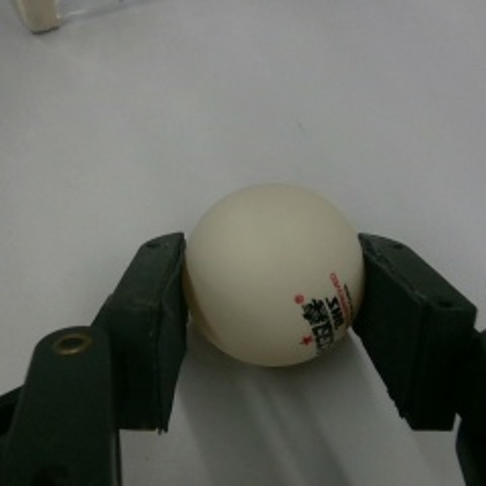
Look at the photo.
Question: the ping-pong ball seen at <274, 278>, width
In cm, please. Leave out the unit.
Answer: 3.4

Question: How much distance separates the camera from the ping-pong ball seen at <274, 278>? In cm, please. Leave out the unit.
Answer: 7.5

